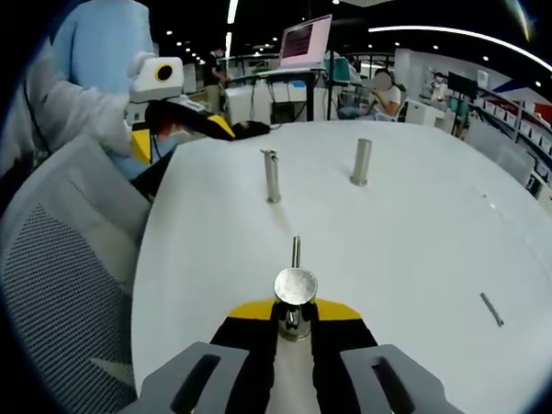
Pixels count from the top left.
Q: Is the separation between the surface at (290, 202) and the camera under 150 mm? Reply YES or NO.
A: NO
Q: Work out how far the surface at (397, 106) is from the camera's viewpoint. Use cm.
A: Estimated at 157.5 cm.
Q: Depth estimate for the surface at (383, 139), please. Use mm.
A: 434 mm, roughly.
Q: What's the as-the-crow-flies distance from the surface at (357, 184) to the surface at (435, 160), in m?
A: Approximately 0.300 m.
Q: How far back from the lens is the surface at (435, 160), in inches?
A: Close to 13.7 in.
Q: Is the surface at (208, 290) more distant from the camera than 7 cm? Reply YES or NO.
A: YES
